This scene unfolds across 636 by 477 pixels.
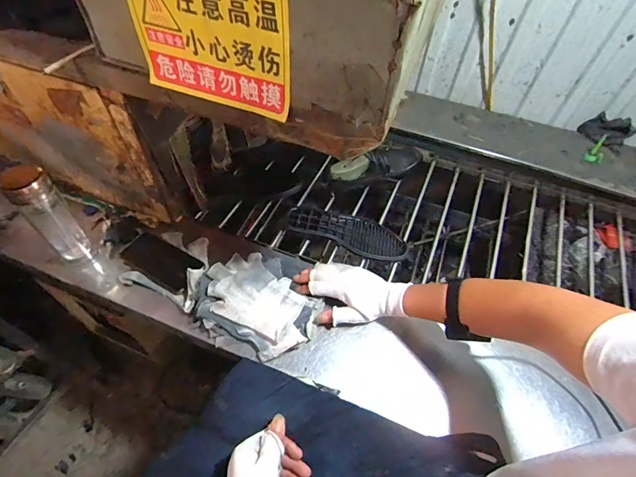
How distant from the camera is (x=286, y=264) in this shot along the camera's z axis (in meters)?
0.763

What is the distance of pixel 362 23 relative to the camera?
1.122 feet

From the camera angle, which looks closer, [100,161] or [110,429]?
[100,161]

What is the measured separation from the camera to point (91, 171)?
752 mm

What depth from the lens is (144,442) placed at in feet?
3.939

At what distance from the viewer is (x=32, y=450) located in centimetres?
118.4

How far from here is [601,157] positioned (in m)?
1.068

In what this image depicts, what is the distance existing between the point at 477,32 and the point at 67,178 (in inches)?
43.36

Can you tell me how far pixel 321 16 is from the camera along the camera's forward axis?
13.85 inches

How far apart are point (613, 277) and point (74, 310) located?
1395 millimetres

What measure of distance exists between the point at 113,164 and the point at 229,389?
0.468 m

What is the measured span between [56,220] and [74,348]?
2.333ft

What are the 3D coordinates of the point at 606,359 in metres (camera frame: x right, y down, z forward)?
(0.267, 0.112, 0.340)

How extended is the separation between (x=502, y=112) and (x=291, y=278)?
91.7cm

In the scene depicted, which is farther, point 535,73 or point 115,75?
point 535,73

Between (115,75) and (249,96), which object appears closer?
(249,96)

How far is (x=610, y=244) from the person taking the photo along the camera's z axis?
100.1cm

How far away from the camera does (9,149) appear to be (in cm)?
81.3

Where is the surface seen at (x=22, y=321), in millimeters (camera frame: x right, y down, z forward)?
(-884, 249, 1100)

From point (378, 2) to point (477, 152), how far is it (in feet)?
2.589

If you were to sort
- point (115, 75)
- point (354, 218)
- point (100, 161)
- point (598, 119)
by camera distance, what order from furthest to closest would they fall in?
point (598, 119) > point (354, 218) > point (100, 161) > point (115, 75)

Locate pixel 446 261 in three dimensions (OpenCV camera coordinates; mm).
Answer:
(473, 86, 1350)

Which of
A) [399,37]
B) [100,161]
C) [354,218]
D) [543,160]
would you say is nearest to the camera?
[399,37]
